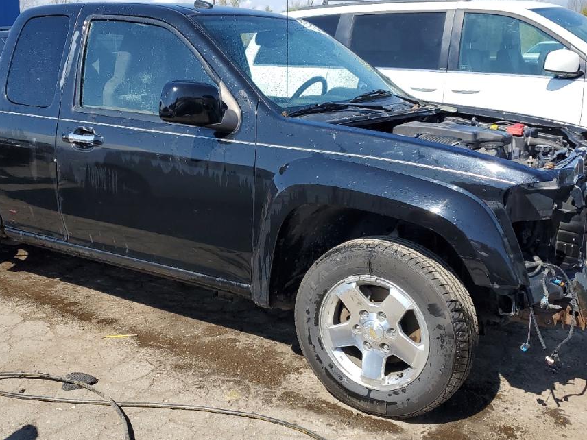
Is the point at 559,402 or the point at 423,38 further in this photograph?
the point at 423,38

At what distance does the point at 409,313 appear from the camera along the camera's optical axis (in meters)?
3.30

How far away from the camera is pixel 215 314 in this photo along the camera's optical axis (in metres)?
4.67

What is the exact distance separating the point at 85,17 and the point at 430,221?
248cm

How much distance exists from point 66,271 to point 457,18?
15.8 feet

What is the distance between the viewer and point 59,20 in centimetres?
425

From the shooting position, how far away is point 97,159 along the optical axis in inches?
155

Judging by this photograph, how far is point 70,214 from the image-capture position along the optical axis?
4.16 m

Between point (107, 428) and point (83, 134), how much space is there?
171 cm

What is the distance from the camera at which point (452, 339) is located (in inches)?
123

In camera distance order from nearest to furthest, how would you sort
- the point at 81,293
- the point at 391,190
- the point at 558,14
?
the point at 391,190, the point at 81,293, the point at 558,14

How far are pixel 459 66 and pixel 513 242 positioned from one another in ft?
15.8

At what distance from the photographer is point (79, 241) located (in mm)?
4251

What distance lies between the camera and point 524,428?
343cm

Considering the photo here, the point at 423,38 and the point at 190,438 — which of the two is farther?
the point at 423,38

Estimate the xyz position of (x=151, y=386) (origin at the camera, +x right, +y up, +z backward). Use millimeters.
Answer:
(-756, -892, -3655)

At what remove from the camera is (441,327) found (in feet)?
10.3

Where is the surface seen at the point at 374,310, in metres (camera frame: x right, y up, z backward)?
(0.38, -0.43, -3.31)

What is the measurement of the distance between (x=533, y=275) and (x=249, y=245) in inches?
53.7

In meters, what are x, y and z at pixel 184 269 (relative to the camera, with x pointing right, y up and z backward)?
(-0.62, -0.28, -3.89)

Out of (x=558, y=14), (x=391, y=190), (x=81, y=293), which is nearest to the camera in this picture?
(x=391, y=190)

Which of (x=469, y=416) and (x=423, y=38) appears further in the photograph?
(x=423, y=38)

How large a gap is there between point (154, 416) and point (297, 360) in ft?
3.24
